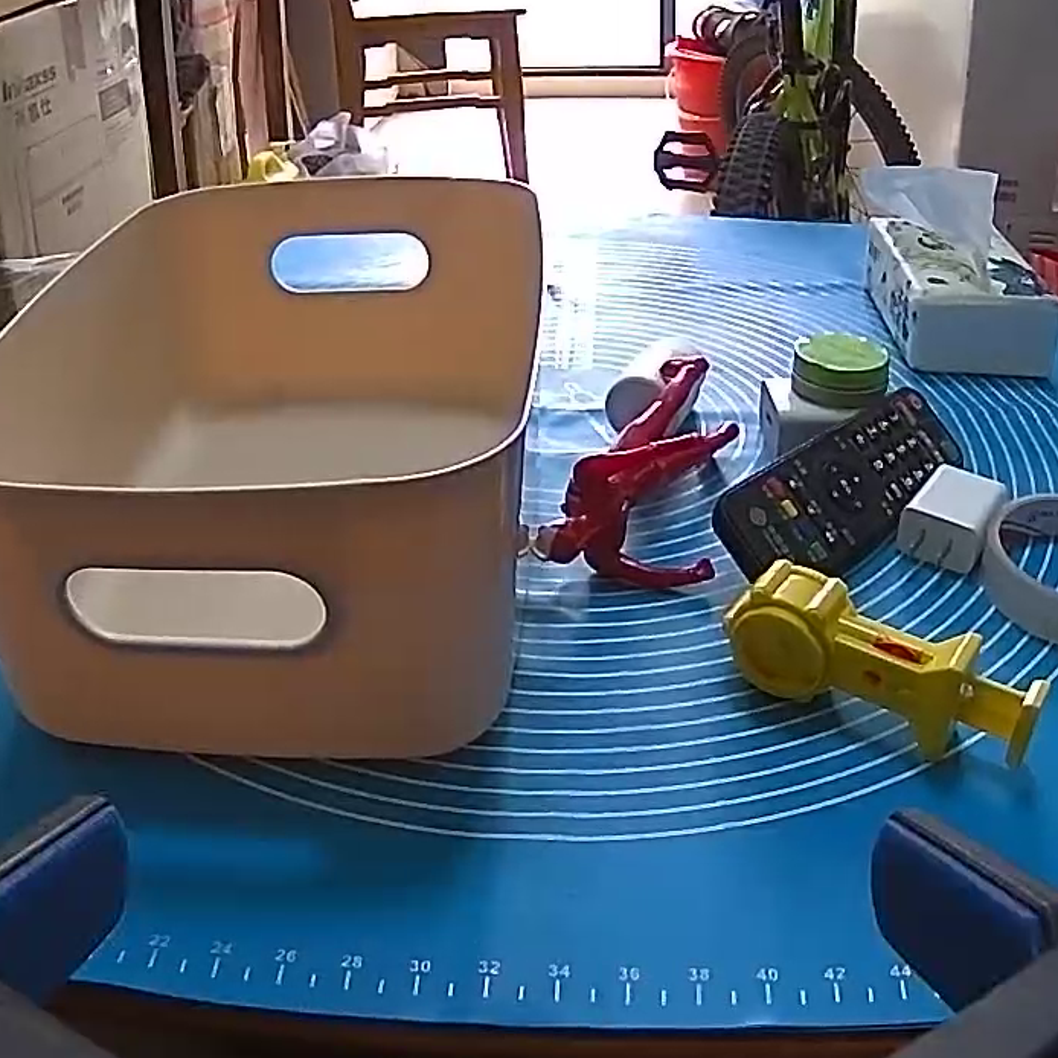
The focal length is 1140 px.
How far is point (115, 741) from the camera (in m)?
0.369
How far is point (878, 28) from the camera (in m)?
1.887
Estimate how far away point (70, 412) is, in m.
0.452
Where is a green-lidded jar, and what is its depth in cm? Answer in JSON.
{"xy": [842, 371], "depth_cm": 50.9}
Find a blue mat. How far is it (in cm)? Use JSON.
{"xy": [659, 813], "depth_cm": 34.9}
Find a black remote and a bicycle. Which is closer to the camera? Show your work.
Black remote: at (842, 477), depth ≈ 46.2 cm
Bicycle: at (788, 51), depth ≈ 116.0 cm
Comparison: 46.2 < 116.0
Closer to the camera: black remote
